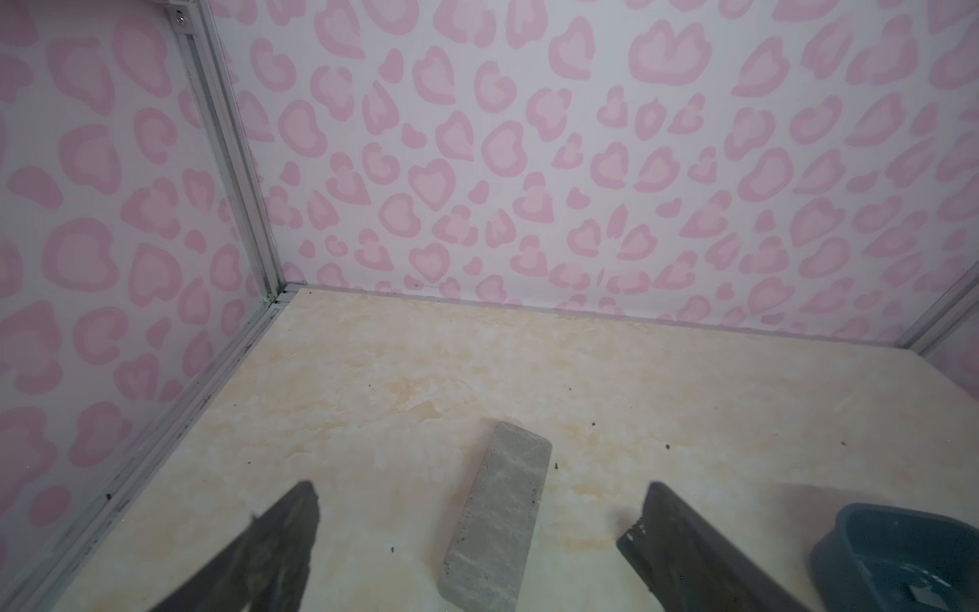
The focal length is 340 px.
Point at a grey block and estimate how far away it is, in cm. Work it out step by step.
Location: (481, 577)
Opposite edges: (462, 511), (533, 528)
Size in pixels = sqrt((533 - 462)**2 + (528 - 511)**2) = 73 px
Actual size ~ 6.6 cm
Distance from the camera = focal length * actual size / size in pixels = 340 * 6.6 / 73 = 30.7 cm
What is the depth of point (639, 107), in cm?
47.2
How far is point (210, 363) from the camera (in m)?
0.530
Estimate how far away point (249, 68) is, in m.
0.470
